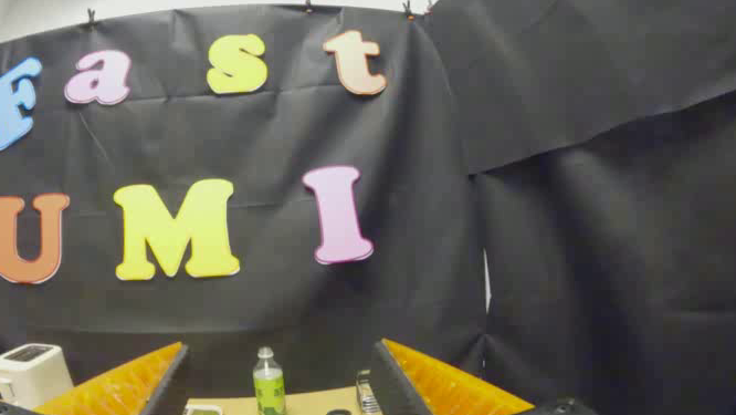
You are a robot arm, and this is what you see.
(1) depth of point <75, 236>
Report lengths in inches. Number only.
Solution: 29.2
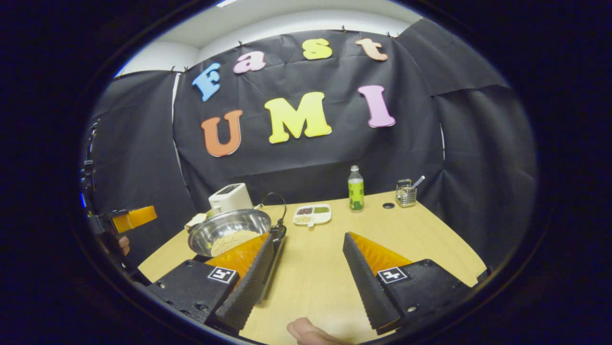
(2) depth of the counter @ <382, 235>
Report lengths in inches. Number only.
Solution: 16.8
